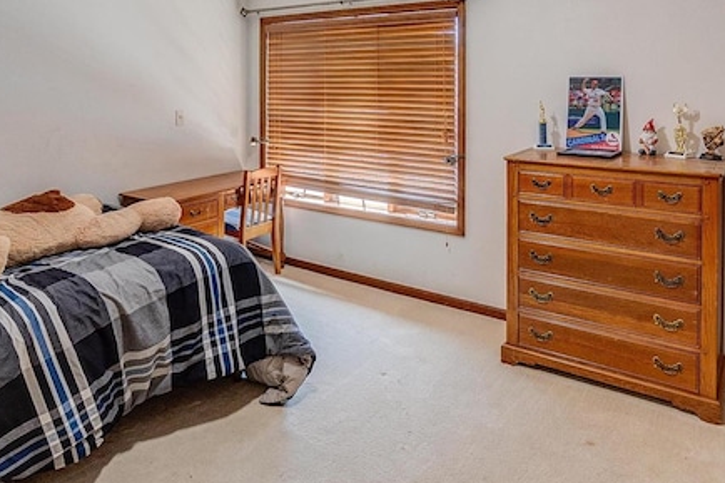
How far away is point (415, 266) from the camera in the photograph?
4.37 meters

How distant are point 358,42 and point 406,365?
2265 mm

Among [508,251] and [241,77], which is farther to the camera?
[241,77]

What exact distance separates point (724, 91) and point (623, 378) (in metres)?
1.43

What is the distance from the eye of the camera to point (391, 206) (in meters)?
4.47

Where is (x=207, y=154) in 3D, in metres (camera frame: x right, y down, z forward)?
(-1.15, -0.65, 4.87)

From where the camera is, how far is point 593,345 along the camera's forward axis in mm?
3024

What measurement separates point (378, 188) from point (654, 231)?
2.08 m

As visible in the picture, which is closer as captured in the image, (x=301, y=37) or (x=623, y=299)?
(x=623, y=299)

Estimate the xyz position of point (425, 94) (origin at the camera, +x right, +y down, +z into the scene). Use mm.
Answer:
(400, -931, 4106)

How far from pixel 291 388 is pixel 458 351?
1.01 meters

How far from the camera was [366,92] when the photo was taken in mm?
4411

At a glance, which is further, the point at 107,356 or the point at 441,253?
the point at 441,253

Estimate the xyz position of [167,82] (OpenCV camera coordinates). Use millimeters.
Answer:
(-1332, -1087, 4493)

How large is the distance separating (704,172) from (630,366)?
3.05ft

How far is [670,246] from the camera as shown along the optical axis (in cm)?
275

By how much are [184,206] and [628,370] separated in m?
2.77

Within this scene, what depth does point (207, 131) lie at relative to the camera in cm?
485

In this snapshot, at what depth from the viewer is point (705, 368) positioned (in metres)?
2.71

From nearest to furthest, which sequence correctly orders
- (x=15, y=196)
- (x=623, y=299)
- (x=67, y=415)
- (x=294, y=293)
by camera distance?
(x=67, y=415), (x=623, y=299), (x=15, y=196), (x=294, y=293)

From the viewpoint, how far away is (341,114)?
4.59m

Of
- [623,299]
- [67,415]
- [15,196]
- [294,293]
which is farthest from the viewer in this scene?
[294,293]

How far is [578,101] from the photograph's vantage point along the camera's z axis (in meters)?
3.42
